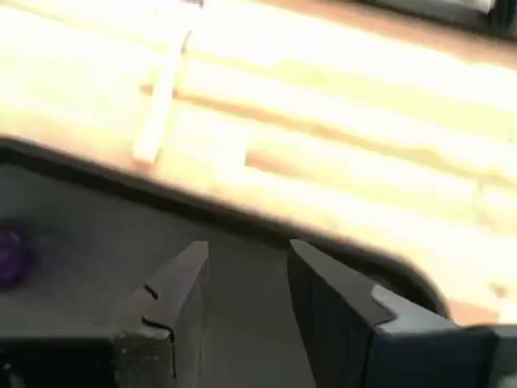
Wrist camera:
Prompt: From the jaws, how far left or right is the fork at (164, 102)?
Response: Left: 61 mm.

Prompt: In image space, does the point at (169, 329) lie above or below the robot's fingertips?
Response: Below.

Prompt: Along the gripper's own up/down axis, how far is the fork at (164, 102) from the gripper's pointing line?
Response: Up: 21 mm.

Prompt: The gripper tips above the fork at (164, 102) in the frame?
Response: No.

